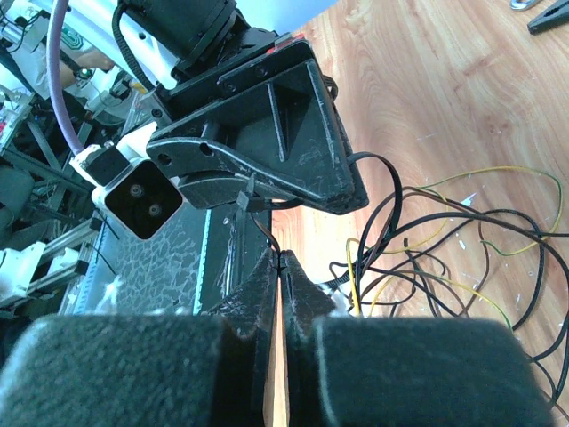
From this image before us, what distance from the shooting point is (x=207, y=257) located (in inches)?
20.29

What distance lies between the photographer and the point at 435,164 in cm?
35.6

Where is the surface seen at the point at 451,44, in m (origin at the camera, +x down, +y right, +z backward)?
(-0.203, 0.205, -0.415)

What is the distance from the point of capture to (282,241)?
0.437 metres

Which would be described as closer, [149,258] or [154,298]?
[154,298]

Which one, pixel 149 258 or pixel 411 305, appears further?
pixel 149 258

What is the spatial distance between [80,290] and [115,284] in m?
0.140

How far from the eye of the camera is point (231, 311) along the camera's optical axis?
3.16 inches

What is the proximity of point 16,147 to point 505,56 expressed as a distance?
3.983 meters

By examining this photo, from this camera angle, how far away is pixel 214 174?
190 millimetres

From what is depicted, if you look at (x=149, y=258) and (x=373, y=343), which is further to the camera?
(x=149, y=258)

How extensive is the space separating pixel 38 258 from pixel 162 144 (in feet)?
3.202

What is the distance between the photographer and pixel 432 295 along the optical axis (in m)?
0.298

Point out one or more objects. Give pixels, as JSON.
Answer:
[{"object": "zip tie", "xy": [246, 201]}]

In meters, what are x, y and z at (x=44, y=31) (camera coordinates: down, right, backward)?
(-0.424, -0.562, -0.808)

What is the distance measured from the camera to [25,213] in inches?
111.31

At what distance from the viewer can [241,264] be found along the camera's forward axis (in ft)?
1.526

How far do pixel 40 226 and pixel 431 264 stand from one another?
3.170m
